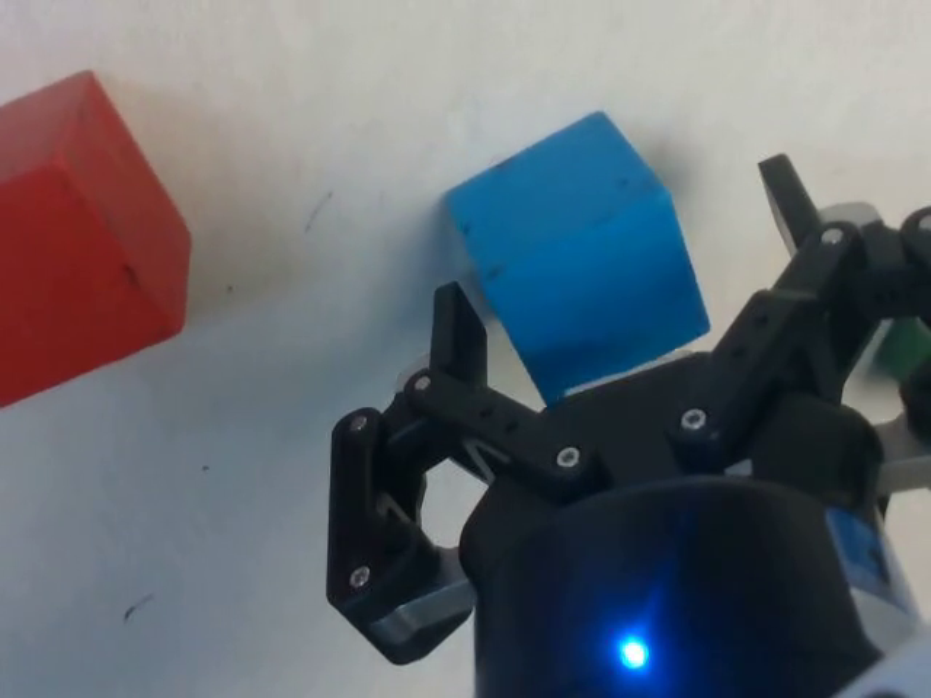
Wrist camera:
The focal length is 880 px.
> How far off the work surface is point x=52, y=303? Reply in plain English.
Its height is 5.1 cm.
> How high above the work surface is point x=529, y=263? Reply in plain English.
It's 4.9 cm up.
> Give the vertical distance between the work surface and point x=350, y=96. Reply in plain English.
It's 0.0 cm up.
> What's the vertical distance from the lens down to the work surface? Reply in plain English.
It's 22.8 cm up.
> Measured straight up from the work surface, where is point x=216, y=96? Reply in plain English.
Its height is 0.0 cm.
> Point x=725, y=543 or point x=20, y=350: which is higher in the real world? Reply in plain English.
It's point x=725, y=543.
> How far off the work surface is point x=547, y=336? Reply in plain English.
It's 5.1 cm up.
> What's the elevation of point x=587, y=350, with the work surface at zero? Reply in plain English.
It's 5.2 cm up.
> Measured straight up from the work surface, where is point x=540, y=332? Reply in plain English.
Its height is 5.1 cm.
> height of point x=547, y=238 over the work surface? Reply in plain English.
Its height is 4.5 cm.
